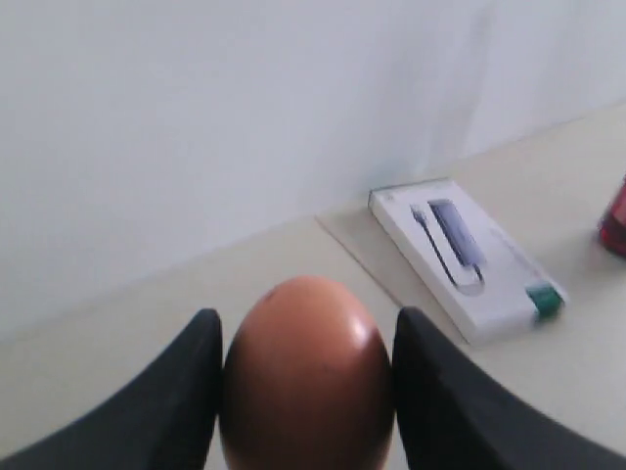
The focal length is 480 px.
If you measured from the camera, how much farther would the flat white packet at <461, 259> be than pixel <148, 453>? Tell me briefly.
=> The flat white packet at <461, 259> is farther by 44.8 cm.
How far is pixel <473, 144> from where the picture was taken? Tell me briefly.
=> That's 69.8 cm.
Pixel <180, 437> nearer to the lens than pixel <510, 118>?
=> yes
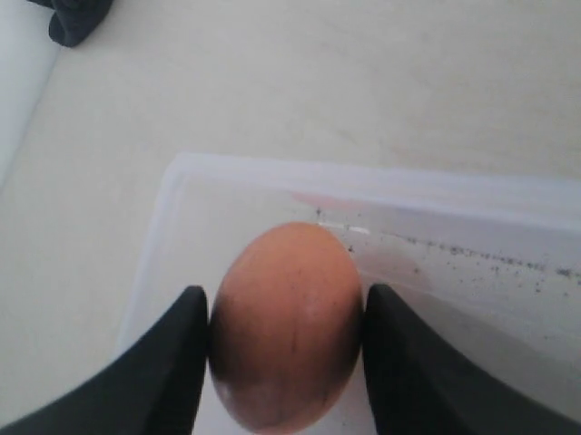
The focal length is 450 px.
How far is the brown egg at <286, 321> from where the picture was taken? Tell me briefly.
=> That's 10.3 cm.
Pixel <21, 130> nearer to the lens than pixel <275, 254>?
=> no
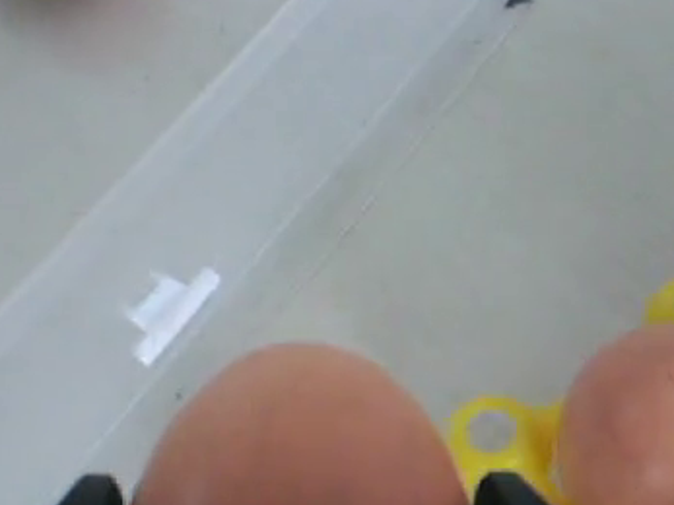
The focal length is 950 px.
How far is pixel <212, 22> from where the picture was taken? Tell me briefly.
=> That's 35.8 cm.
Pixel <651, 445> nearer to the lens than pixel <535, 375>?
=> yes
